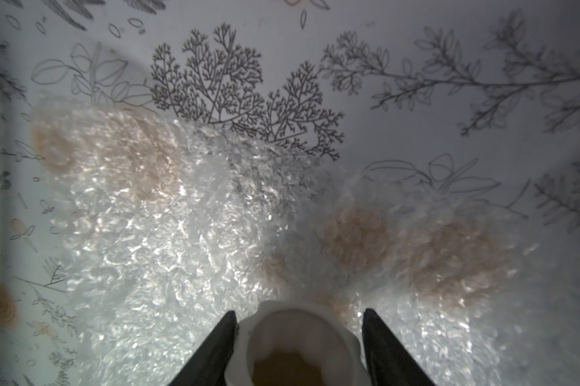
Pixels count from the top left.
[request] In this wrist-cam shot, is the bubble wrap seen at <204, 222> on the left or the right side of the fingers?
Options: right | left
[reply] left
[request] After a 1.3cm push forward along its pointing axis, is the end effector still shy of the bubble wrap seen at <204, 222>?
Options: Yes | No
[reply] Yes
